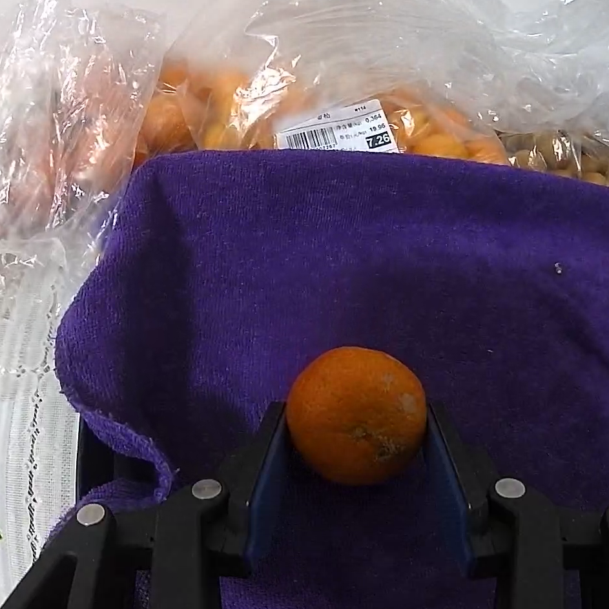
Should a planner that only sees the right half of the picture be able to grasp the purple towel at pixel (396,264)? -> Yes.
If I push the purple towel at pixel (396,264) from its right side, will it move toward the centre or away from the centre of the photo? -> Toward the centre.
